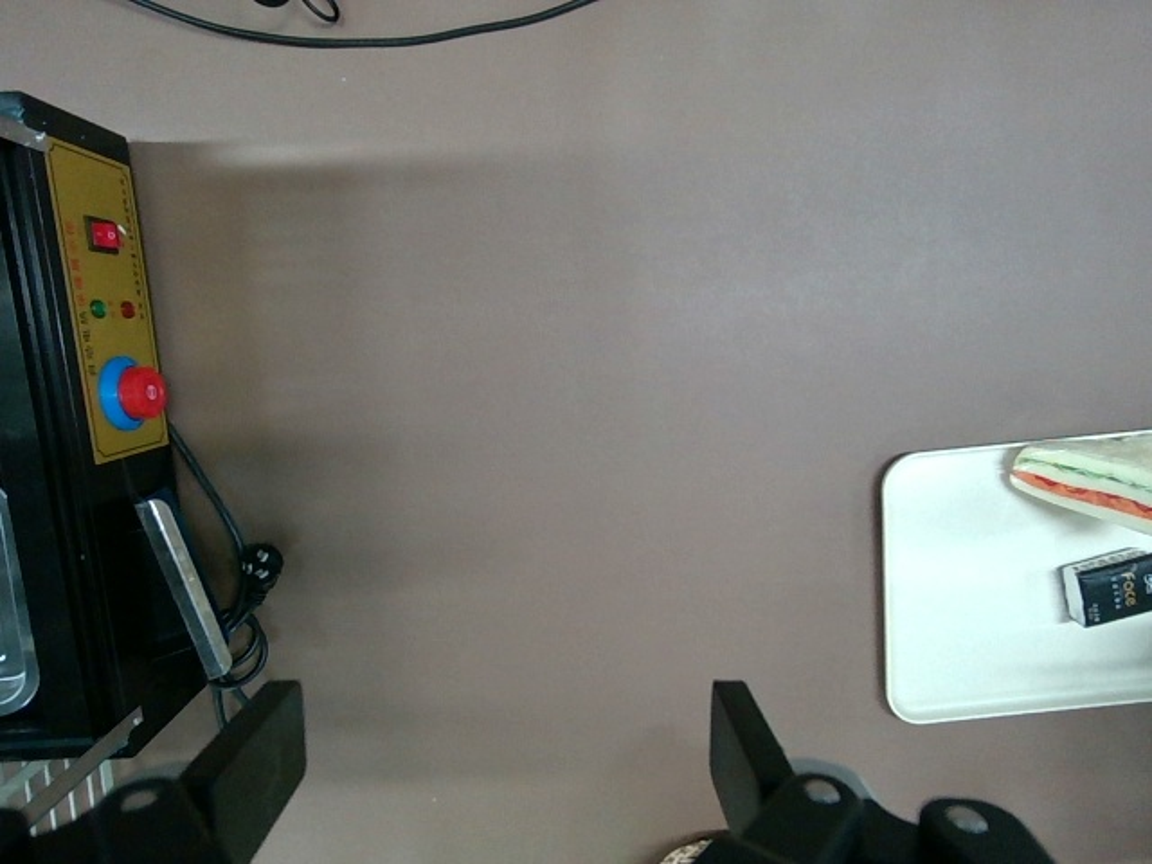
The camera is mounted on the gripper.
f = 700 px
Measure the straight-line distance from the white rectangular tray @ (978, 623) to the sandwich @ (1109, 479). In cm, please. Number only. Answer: 17.5
